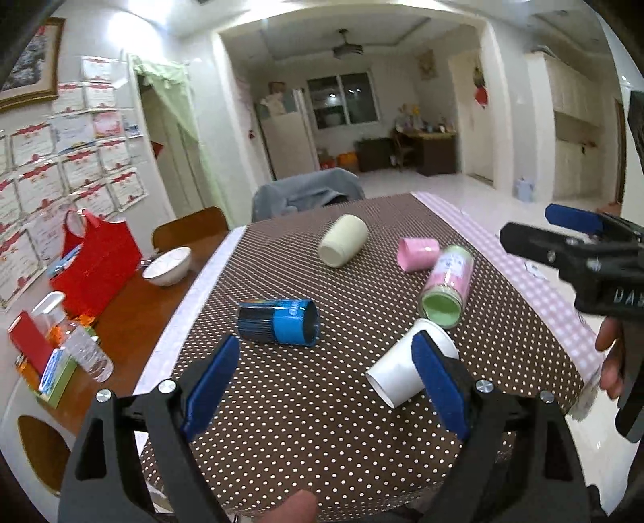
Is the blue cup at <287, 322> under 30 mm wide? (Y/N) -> N
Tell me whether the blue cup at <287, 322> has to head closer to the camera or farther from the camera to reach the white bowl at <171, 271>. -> farther
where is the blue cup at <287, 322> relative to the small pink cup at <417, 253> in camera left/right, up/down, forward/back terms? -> left 211 mm, then down 98 mm, then back 91 mm
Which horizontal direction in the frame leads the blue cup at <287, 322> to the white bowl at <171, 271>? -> left
